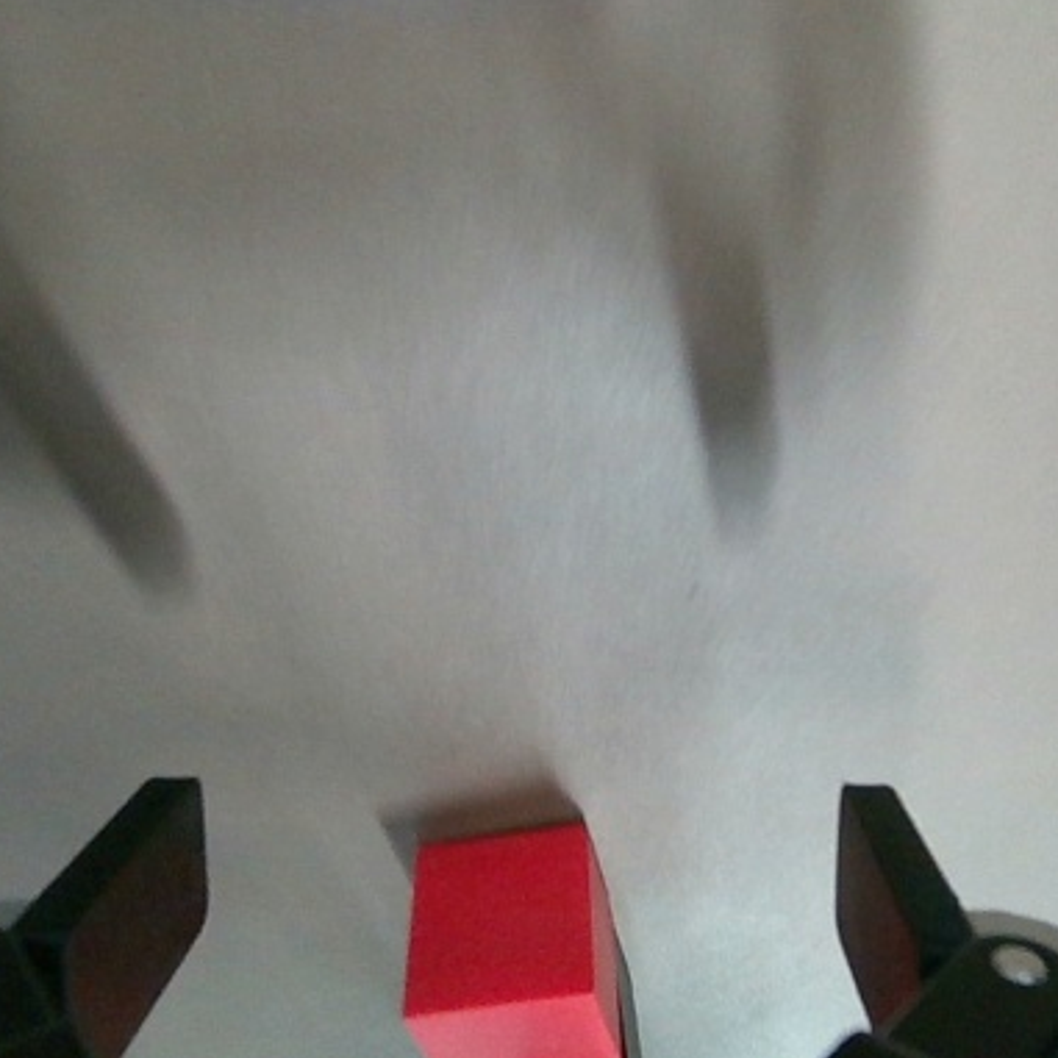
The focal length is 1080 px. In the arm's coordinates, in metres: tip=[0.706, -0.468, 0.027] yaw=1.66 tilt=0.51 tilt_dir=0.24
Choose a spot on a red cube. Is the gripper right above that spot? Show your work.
Red cube: at (512, 995)
Going straight down, the gripper lands at: (516, 685)
Gap right in the picture ~ -0.005 m
Gap up in the picture ~ -0.045 m
Picture right, in the arm's axes = (cos(yaw), sin(yaw)) = (cos(1.66), sin(1.66)) = (-0.089, 0.996)
Picture up, in the arm's axes = (-sin(yaw), cos(yaw)) = (-0.996, -0.089)
Move = gap right * picture right + gap up * picture up = -0.005 * (-0.089, 0.996) + (-0.045) * (-0.996, -0.089) = (0.045, -0.001) m
Goal = tip + move = (0.706, -0.468) + (0.045, -0.001) = (0.751, -0.469) m
Distance to move = sqrt(0.045**2 + (-0.001)**2) = 0.045 m
Lined up (within 0.02 m)? 0.045 >= 0.02, so no
